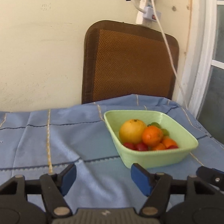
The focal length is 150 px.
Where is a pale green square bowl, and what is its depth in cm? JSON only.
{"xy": [153, 158], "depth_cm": 23.6}
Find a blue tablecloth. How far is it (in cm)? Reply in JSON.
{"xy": [21, 138], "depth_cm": 30.9}
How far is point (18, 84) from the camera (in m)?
0.391
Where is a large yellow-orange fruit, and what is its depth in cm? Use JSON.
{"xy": [132, 131], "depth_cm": 29.3}
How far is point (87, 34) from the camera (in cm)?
35.8
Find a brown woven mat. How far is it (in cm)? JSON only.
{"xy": [130, 64], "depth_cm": 45.5}
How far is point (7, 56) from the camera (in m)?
0.330
